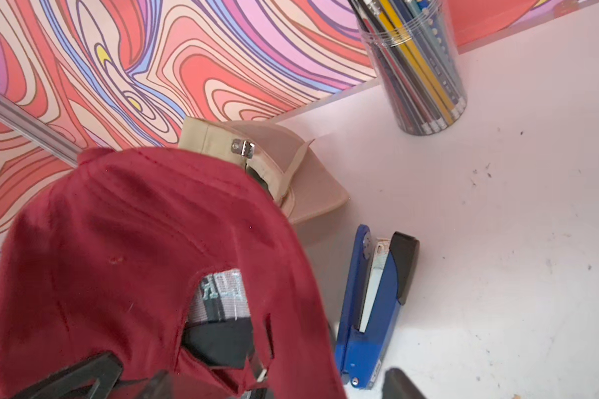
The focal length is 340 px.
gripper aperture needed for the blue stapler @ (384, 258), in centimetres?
5.3 centimetres or so.

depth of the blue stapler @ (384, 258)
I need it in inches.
Depth: 13.9 inches.

